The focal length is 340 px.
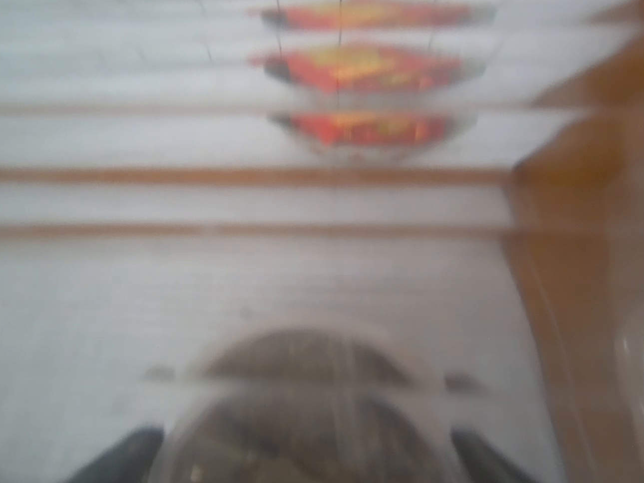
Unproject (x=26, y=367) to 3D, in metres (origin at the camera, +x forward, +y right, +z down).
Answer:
(0.162, -0.148, 0.059)

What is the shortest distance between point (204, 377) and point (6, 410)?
0.095 m

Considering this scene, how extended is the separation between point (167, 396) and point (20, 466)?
6.8 cm

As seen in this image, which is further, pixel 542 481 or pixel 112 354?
pixel 112 354

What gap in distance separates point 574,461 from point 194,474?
0.380ft

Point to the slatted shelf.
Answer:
(566, 203)

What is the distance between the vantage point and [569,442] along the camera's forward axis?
0.114 metres

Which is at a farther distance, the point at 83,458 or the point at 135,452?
the point at 83,458

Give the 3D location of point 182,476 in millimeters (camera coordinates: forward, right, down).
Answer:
(88, -37, 57)

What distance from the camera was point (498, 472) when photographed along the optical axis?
0.072m

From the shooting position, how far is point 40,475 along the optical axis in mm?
144

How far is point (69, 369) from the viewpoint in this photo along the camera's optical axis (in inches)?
6.41

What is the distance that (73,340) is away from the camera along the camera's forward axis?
0.552ft

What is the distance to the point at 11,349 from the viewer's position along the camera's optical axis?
0.542 feet

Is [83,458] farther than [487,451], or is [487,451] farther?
[83,458]

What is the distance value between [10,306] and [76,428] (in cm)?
7.5

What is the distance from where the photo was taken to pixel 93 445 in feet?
0.488

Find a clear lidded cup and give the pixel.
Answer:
(310, 456)

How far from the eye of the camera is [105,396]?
0.158 m
